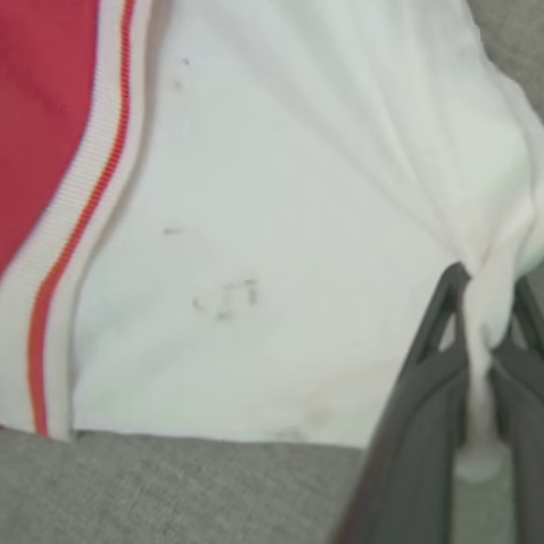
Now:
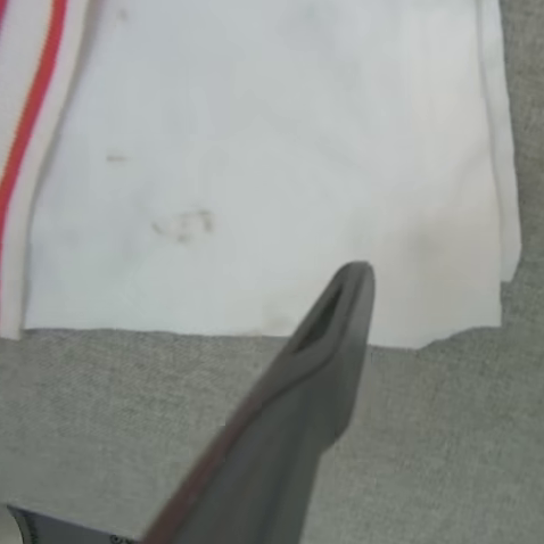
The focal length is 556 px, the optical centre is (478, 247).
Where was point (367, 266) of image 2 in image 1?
moved
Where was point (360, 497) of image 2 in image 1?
out of view
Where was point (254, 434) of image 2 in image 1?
on the gripper
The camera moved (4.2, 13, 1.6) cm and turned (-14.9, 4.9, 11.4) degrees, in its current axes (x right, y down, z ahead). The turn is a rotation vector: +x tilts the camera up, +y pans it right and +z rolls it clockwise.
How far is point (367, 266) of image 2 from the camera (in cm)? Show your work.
In image 1: it moved, so can't triangulate
Depth ≈ 10.5 cm
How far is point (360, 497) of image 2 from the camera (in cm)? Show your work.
In image 1: out of view, so can't triangulate
Depth ≈ 15.9 cm
